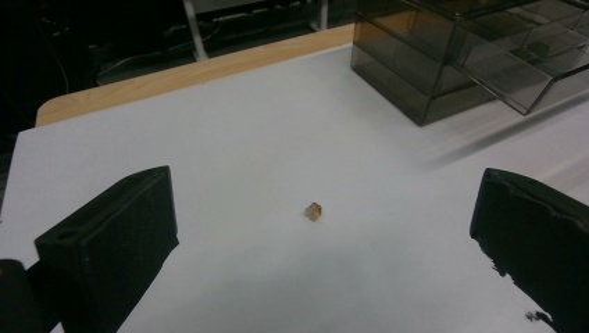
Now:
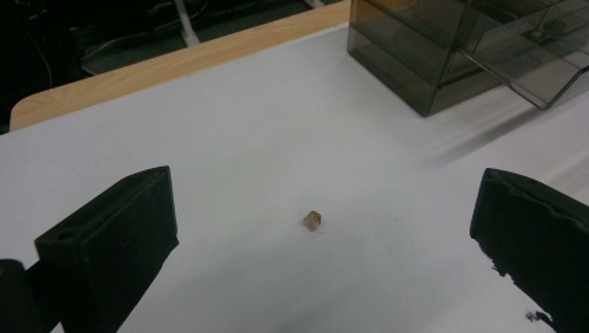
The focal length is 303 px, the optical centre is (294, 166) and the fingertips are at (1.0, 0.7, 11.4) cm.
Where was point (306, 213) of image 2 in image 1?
[307, 205]
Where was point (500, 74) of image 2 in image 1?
[489, 86]
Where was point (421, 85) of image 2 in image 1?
[418, 97]
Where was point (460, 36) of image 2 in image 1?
[451, 52]
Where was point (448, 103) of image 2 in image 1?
[442, 114]
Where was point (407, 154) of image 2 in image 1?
[403, 158]
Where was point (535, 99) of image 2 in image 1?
[517, 106]
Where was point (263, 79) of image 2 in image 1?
[271, 89]
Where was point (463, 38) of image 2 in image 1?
[454, 53]
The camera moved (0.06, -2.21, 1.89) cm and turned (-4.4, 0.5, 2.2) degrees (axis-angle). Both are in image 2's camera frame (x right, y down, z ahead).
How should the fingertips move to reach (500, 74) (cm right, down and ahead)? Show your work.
In image 1: (489, 86)
Lens distortion: small
Without the rotation = (489, 86) rotated by (4.4, -0.5, -2.2) degrees = (486, 53)
Disparity in y = 53 - 74 = -21 px
Pixels from centre = 53 - 166 = -113 px
Depth = (focal length · move down - pixels from centre · move ahead) / disparity = (303 · (-2.21) - (-113) · 1.89) / (-21) = (-669.63 - (-213.57)) / (-21) = -456.06 / (-21) = 21.7 cm
Right of the camera ≈ 15.0 cm
Down from the camera ≈ -6.7 cm
From the fingertips = (right, down, depth) - fingertips = (15.0, -6.7, 21.7) - (1.0, 0.7, 11.4) = (14.0, -7.4, 10.3) cm
Between the fingers? no
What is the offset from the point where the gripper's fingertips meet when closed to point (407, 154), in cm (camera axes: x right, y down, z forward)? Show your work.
In image 1: (403, 158)
Lens distortion: small
Without the rotation = (403, 158) rotated by (4.4, -0.5, -2.2) degrees = (400, 131)
Disparity in y = 131 - 154 = -23 px
Pixels from centre = 131 - 166 = -35 px
Depth = (focal length · move down - pixels from centre · move ahead) / disparity = (303 · (-2.21) - (-35) · 1.89) / (-23) = (-669.63 - (-66.15)) / (-23) = -603.48 / (-23) = 26.2 cm
Right of the camera = (x - centre x) · depth / focal length = (407 - 294) · 26.2 / 303 = 9.8 cm
Down from the camera = (y - centre y) · depth / focal length = (154 - 166) · 26.2 / 303 = -1.0 cm
From the fingertips = (right, down, depth) - fingertips = (9.8, -1.0, 26.2) - (1.0, 0.7, 11.4) = (8.8, -1.7, 14.8) cm
Between the fingers? no
